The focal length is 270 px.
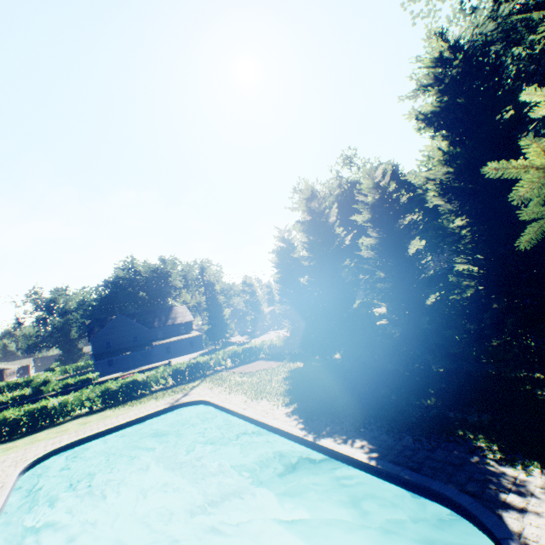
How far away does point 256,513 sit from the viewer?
10.6 m

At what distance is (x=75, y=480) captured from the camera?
15.9 m

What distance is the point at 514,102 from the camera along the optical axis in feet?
39.7

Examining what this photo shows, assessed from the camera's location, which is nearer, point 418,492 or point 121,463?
point 418,492

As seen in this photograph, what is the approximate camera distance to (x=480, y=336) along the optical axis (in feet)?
39.0

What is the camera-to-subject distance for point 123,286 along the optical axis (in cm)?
7262

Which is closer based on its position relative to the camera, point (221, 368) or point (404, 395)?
point (404, 395)

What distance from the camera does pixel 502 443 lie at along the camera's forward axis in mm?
7859

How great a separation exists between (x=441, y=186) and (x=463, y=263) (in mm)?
3929

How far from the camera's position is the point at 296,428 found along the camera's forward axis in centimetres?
1167

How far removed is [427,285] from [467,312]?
171 inches

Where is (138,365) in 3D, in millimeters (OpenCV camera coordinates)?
(-26978, 18756, 54812)

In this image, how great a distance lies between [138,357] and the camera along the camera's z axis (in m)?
57.7

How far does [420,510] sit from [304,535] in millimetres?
4164

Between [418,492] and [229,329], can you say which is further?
[229,329]

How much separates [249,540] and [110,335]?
5670cm

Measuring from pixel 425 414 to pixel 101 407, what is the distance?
997 inches

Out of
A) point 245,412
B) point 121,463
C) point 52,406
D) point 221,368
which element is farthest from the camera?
point 221,368

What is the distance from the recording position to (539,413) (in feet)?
29.2

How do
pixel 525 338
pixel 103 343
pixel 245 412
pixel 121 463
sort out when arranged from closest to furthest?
1. pixel 525 338
2. pixel 245 412
3. pixel 121 463
4. pixel 103 343

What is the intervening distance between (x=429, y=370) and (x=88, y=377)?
41.1 m

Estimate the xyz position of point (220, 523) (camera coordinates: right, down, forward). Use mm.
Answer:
(-2033, 9735, 10578)

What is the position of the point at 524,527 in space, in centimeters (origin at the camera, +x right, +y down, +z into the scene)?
(492, 497, 531)
